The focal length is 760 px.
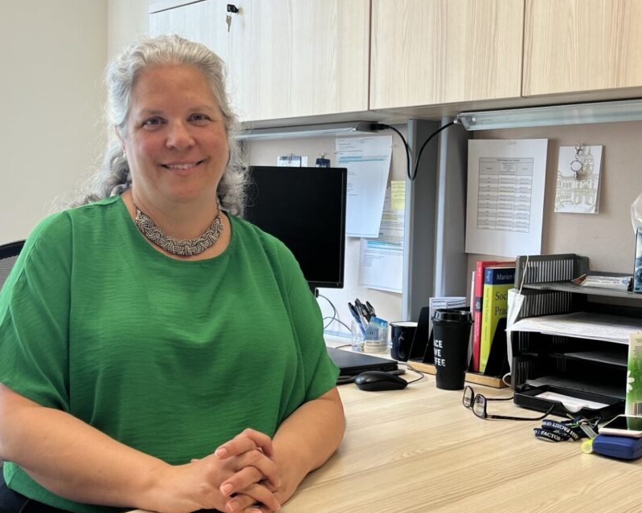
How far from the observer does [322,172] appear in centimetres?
213

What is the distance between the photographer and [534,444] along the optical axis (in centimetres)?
137

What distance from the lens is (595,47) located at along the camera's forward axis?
1.48 meters

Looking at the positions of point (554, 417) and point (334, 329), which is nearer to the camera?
point (554, 417)

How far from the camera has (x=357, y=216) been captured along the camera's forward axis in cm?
239

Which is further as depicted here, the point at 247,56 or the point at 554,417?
the point at 247,56

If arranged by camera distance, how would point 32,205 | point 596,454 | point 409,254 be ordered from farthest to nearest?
point 32,205 → point 409,254 → point 596,454

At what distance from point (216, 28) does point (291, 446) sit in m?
1.50

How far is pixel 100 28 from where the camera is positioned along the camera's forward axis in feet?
11.2

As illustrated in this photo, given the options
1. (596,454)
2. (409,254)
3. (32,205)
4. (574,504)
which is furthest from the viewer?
(32,205)

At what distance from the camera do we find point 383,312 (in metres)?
2.35

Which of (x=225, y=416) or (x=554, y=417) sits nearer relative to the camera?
(x=225, y=416)

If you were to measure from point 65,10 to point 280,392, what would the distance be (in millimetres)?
2596

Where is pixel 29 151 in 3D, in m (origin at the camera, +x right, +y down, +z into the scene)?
(-1.24, -0.45, 3.19)

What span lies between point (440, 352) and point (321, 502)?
76 centimetres

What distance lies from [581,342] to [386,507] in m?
0.89

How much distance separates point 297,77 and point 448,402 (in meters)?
0.96

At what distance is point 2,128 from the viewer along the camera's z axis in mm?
3103

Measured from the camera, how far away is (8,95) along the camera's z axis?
10.2ft

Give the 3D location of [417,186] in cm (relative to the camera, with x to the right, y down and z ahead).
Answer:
(27, -20, 216)

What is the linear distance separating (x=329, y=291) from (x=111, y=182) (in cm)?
121

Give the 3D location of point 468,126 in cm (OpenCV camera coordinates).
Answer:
(38, -33, 197)

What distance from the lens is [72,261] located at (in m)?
1.21
